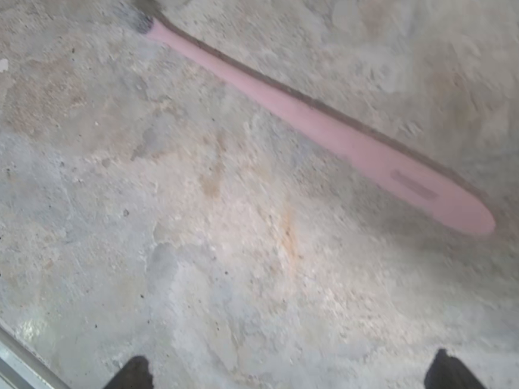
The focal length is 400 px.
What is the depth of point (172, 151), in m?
0.20
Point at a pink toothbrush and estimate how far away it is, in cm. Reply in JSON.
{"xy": [410, 180], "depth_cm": 16.3}
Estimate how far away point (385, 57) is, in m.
0.16
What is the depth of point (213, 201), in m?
0.19
